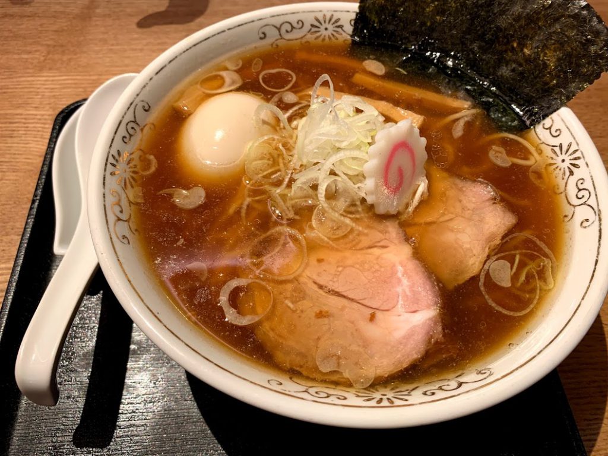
For the chashu pork slice near (355,312), the width is 8 cm.
The camera is separated from the chashu pork slice near (355,312) by 23 cm.
The estimated depth of the white ceramic spoon near (70,266) from the camera is 23 cm.
